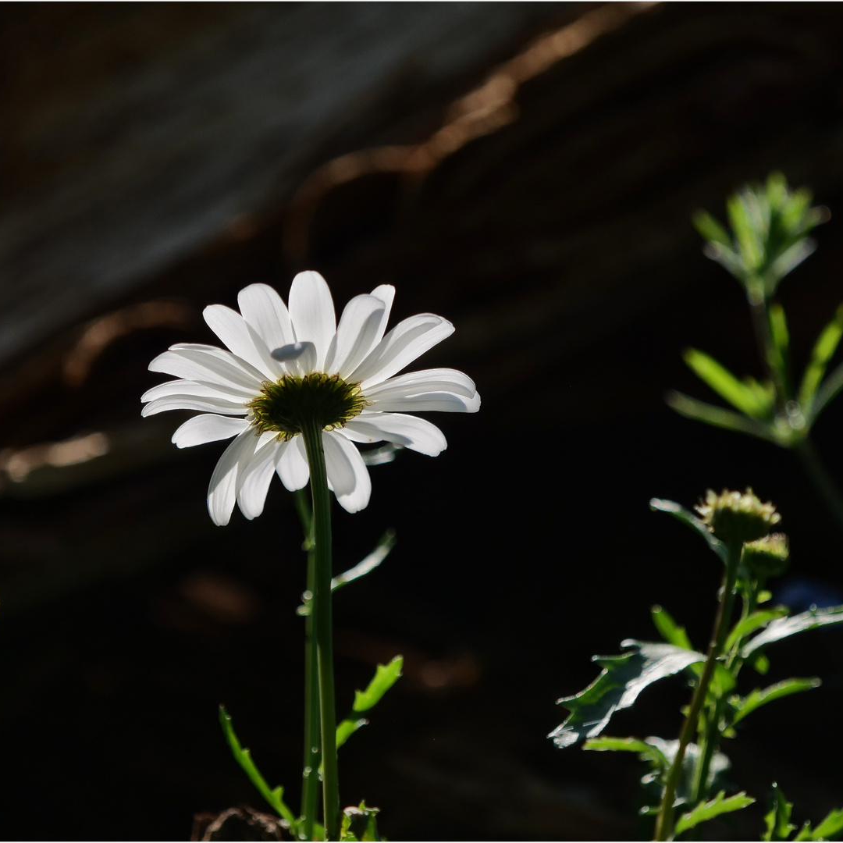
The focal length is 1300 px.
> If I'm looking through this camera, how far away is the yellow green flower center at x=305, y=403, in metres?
0.196 m
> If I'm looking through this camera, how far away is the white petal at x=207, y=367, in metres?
0.196 m
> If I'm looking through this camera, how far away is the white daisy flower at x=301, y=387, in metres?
0.196 m
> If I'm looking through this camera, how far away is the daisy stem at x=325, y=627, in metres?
0.189 m
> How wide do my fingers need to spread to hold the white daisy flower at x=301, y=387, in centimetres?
4.9 cm
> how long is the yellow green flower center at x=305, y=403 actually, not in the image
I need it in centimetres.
1.7 cm
